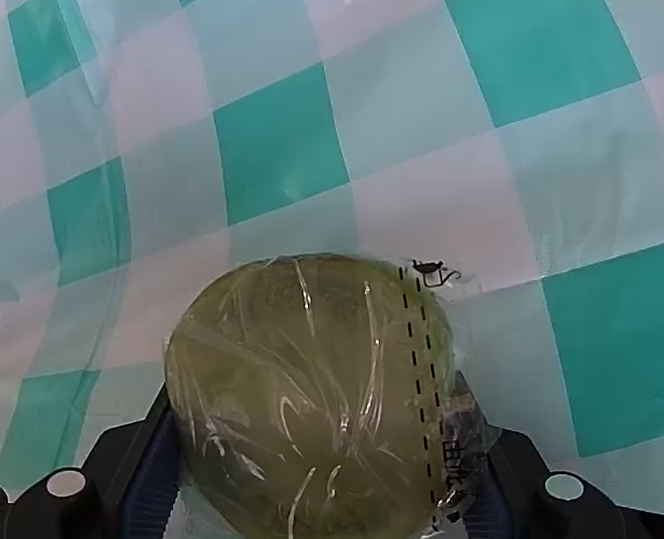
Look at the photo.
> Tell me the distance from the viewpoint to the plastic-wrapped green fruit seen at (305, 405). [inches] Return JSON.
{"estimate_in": 3.4}
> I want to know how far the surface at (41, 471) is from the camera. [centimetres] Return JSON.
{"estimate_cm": 17.8}
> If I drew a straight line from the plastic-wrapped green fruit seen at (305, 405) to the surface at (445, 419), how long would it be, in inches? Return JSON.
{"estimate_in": 1.0}
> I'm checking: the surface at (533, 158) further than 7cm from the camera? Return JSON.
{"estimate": true}
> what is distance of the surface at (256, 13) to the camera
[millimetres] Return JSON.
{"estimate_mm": 217}
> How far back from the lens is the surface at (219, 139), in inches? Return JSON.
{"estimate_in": 8.8}
